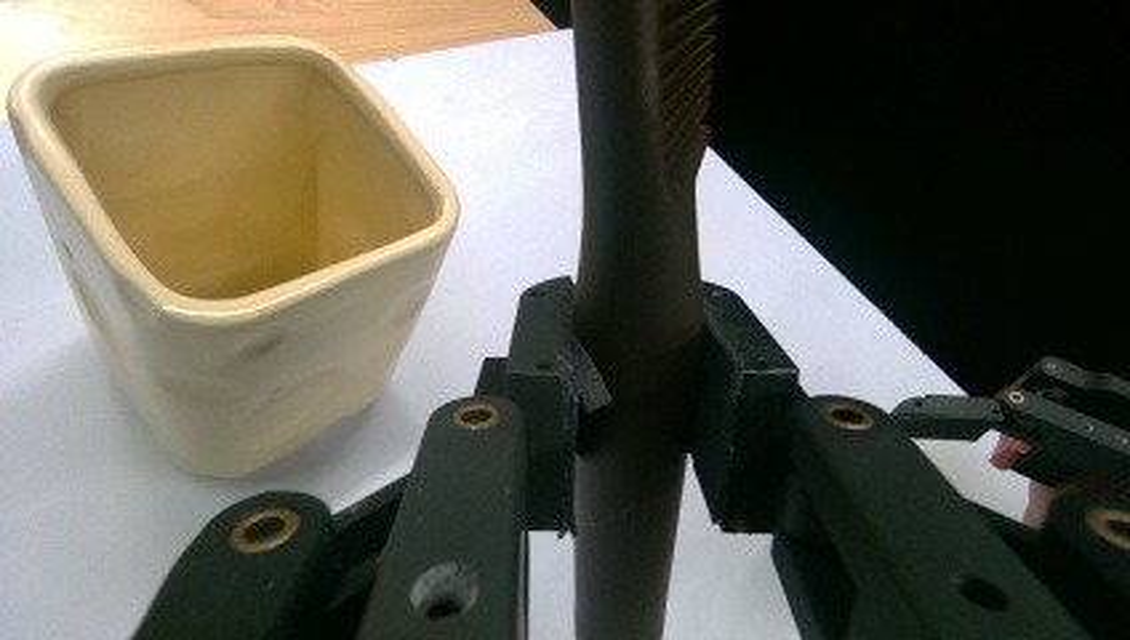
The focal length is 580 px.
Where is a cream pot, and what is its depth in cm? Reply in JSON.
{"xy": [241, 332], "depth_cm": 11.9}
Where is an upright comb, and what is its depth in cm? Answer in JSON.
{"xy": [638, 201], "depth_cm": 8.0}
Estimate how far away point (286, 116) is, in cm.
17.9
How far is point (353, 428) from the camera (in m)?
0.224
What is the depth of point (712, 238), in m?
0.391
